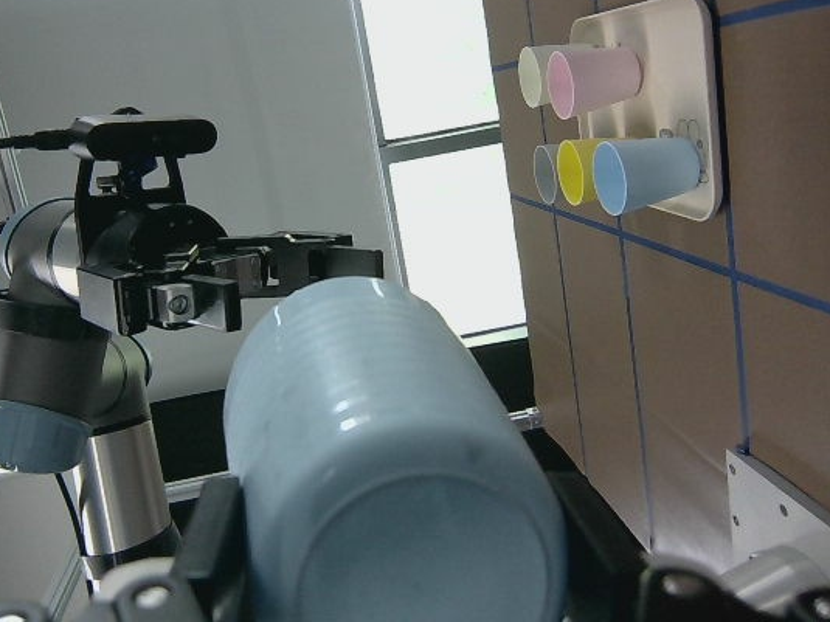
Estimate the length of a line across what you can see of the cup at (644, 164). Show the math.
Actual size ≈ 6.3 cm
Edge pixels: (636, 140), (656, 200)
Apparent size = sqrt((656 - 636)^2 + (200 - 140)^2) = 63 px
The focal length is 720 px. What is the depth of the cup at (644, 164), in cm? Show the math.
Depth = focal length * actual size / apparent size = 720 * 6.3 / 63 = 72.0 cm
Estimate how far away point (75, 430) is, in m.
0.51
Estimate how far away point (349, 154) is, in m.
2.35
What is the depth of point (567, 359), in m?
1.27
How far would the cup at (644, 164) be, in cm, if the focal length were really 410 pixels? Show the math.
Depth = focal length * actual size / apparent size = 410 * 6.3 / 63 = 41.0 cm
